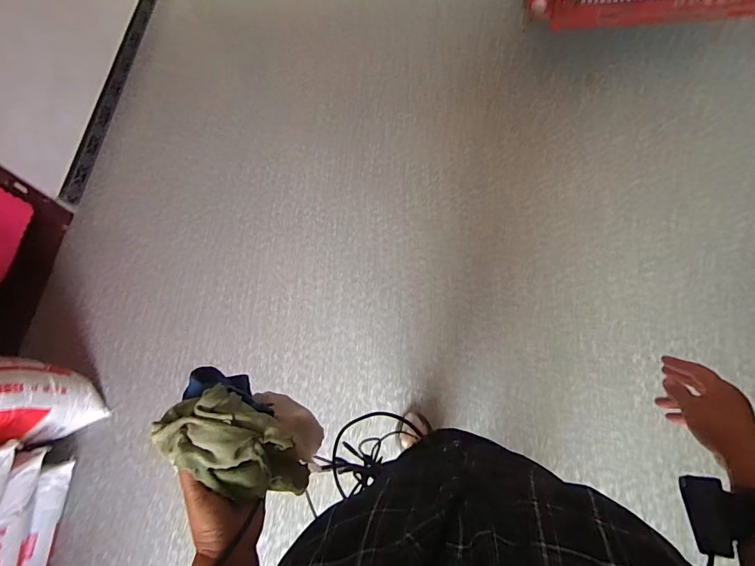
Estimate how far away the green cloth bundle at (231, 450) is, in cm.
47.5
